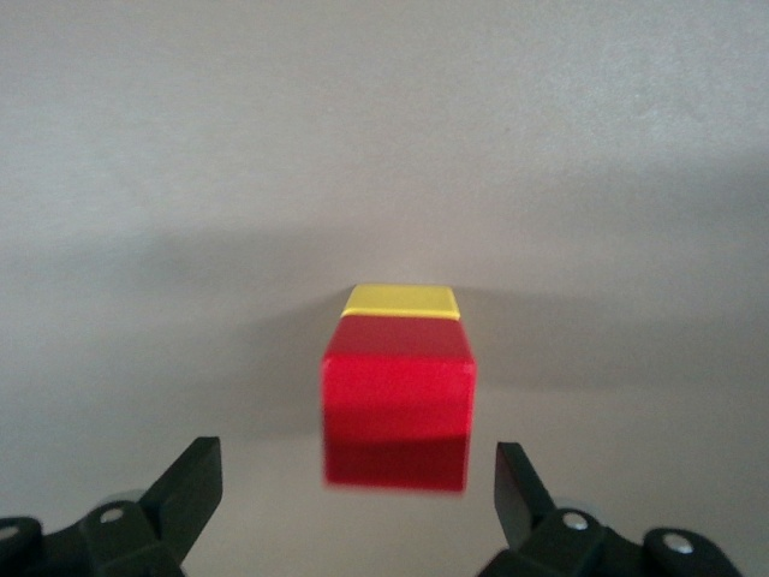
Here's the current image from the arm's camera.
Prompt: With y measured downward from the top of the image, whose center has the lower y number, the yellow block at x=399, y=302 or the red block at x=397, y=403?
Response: The yellow block

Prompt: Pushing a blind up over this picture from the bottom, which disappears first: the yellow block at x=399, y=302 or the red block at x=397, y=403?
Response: The red block

